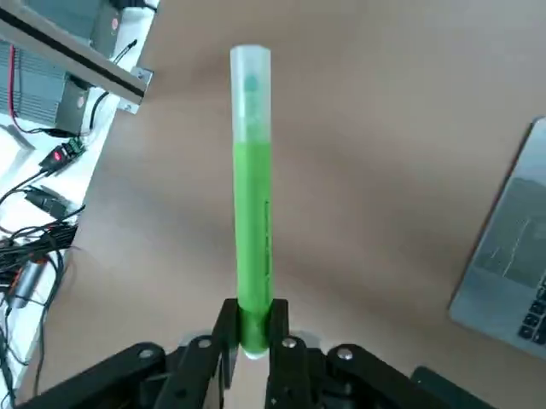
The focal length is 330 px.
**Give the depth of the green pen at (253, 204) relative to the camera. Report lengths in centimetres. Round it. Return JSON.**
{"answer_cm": 13}

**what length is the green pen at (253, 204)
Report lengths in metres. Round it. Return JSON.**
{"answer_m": 0.12}

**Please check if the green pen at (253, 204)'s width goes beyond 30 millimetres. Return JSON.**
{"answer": false}

